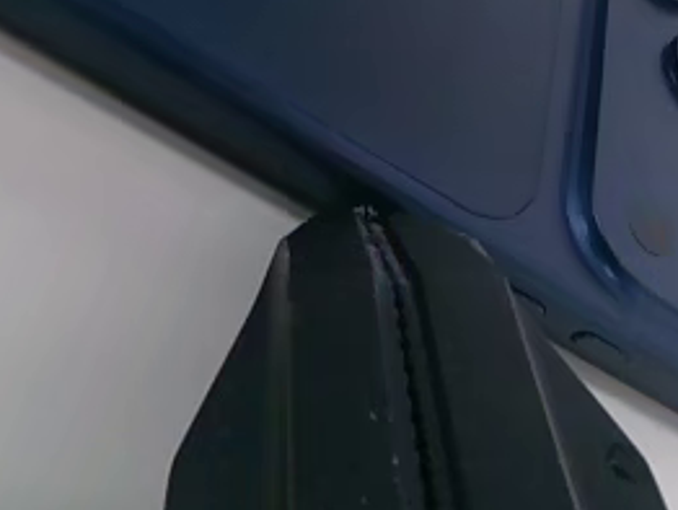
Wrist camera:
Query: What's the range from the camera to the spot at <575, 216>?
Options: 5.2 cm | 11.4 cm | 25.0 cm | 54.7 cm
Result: 11.4 cm
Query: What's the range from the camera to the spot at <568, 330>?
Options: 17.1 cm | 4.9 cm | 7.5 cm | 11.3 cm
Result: 11.3 cm
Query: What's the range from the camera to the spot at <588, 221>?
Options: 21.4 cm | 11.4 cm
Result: 11.4 cm
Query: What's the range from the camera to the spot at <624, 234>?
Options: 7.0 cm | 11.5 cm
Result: 11.5 cm
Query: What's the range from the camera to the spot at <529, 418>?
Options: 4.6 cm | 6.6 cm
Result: 6.6 cm
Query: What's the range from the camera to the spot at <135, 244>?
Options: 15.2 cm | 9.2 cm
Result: 9.2 cm
